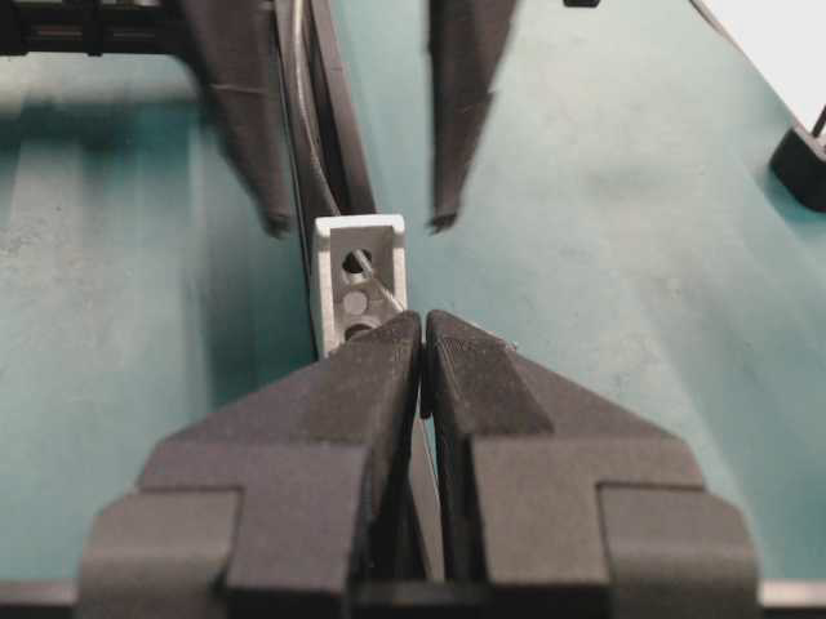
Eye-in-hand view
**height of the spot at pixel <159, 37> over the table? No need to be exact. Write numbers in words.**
Two centimetres.

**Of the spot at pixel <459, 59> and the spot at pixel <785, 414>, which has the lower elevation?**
The spot at pixel <785, 414>.

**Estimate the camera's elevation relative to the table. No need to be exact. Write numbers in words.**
Eighteen centimetres.

